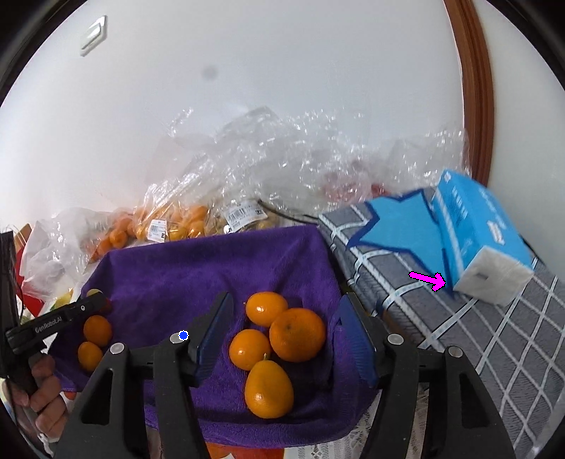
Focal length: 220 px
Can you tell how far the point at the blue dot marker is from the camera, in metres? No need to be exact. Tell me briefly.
It's roughly 0.07 meters from the lens.
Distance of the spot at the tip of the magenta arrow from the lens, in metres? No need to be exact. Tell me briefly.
That's 0.16 meters.
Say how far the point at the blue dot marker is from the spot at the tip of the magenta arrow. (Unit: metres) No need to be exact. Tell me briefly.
Estimated: 0.20 meters.
